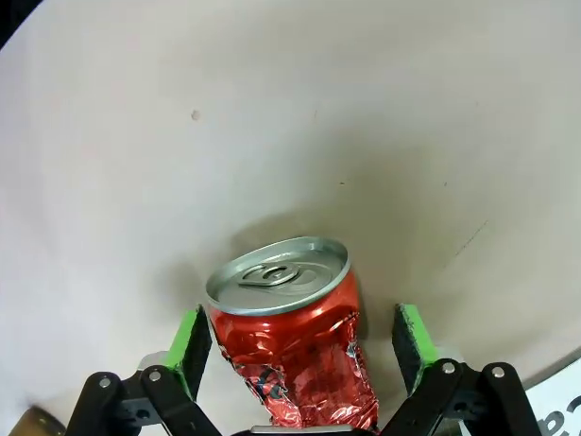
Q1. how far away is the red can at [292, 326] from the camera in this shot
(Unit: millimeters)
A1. The red can at [292, 326] sits 102 millimeters from the camera.

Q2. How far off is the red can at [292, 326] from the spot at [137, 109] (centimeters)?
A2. Taking depth into account, the spot at [137, 109] and the red can at [292, 326] are 10.4 centimeters apart.

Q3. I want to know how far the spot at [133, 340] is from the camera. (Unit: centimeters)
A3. The range from the camera to the spot at [133, 340] is 16.9 centimeters.

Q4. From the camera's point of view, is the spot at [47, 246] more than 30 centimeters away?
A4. nope

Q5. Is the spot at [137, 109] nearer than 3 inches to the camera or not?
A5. nope

